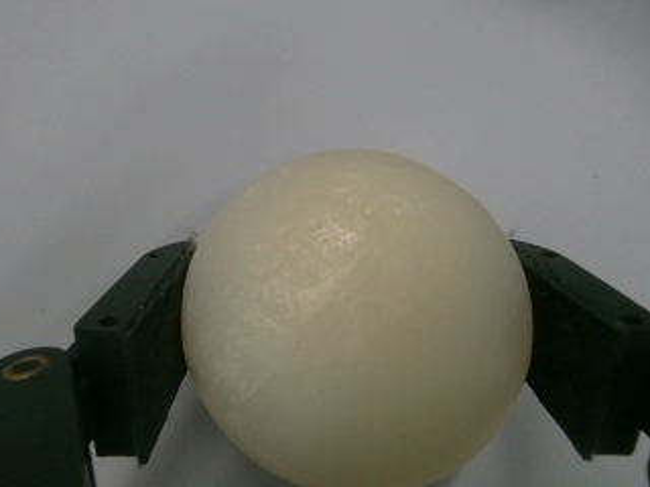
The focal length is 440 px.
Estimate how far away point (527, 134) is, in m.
0.139
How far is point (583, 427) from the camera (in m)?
0.073
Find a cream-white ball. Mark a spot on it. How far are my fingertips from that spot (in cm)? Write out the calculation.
Where the fingertips would meet: at (338, 273), depth ≈ 11.4 cm
Cream-white ball: at (358, 301), depth ≈ 7.0 cm
Forward = object depth − fingertip depth = 7.0 − 11.4 = -4.4 cm
Right of the fingertips ≈ 0.0 cm
Down from the fingertips ≈ 0.2 cm
Total distance = √(forward² + right² + down²) = √((-4.4)² + 0.0² + 0.2²) = 4.4 cm
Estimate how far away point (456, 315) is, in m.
0.071
